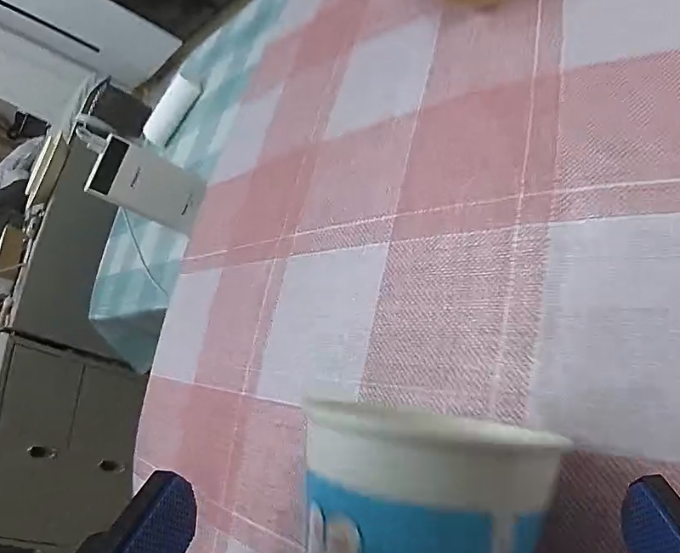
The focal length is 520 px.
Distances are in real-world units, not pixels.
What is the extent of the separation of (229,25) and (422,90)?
0.814m

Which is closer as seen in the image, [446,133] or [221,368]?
[446,133]

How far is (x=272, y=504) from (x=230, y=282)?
145 millimetres

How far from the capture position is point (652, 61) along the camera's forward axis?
0.531 feet

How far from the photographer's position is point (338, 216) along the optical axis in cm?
26.3

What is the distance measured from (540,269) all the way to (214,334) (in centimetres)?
20.9

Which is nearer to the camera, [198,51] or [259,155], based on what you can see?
[259,155]

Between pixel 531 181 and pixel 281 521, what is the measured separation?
7.07 inches

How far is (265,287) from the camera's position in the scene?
0.950 ft

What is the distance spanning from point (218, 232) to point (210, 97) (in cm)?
52.0

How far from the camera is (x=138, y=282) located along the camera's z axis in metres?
0.734

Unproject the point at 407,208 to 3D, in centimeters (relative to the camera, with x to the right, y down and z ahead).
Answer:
(2.9, -3.0, 22.9)

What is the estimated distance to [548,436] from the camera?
0.140 m

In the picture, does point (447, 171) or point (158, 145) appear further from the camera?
point (158, 145)

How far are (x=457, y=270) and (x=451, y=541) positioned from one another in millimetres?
117

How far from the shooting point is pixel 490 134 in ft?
0.685

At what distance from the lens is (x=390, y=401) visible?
19.6 centimetres

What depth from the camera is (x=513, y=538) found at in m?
0.100

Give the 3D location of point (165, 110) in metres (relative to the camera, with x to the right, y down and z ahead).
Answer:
(-0.309, -0.294, 0.850)

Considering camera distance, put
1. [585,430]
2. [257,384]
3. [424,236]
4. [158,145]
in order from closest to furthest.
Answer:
[585,430]
[424,236]
[257,384]
[158,145]

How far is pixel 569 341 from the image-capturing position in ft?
0.497

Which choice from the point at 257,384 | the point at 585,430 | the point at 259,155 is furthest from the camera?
the point at 259,155

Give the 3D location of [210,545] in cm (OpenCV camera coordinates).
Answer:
(-7.4, 14.3, 25.1)
